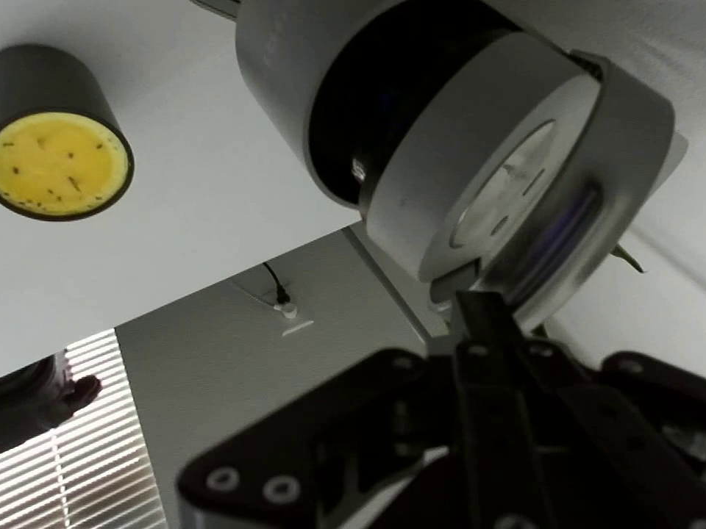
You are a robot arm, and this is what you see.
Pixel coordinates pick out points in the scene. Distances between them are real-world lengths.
the spot at column 298, row 34 to the spot at column 379, row 294 dist	0.93 m
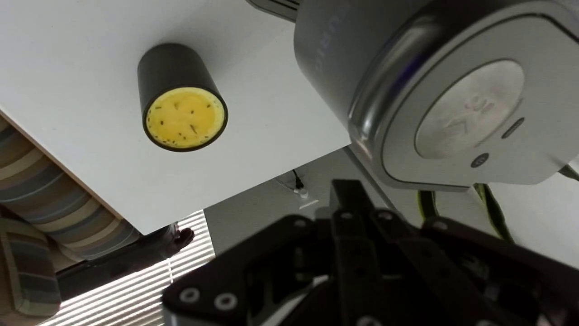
the spot at column 447, row 33 to the spot at column 40, row 135 dist	0.48 m
